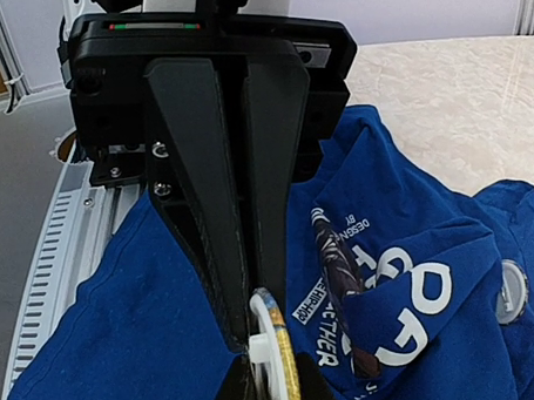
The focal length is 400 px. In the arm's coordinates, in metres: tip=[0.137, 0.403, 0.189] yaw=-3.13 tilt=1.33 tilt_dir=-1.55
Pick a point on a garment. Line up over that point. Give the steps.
Garment: pixel (132, 367)
Going straight down, the gripper lands at: (268, 368)
Offset right in the picture ≈ -0.104 m
Offset up in the picture ≈ 0.068 m
Picture right, in the arm's axes = (cos(yaw), sin(yaw)) = (cos(-3.13), sin(-3.13)) = (-1.000, -0.012)
Picture up, in the arm's axes = (-sin(yaw), cos(yaw)) = (0.012, -1.000)
Move = offset right × picture right + offset up × picture up = -0.104 × (-1.000, -0.012) + 0.068 × (0.012, -1.000) = (0.105, -0.067) m
Goal = tip + move = (0.137, 0.403) + (0.105, -0.067) = (0.242, 0.336) m
Length of the move = √(0.105² + (-0.067)²) = 0.125 m
Lined up before the move (within 0.02 m)? 0.125 ≥ 0.02, so no
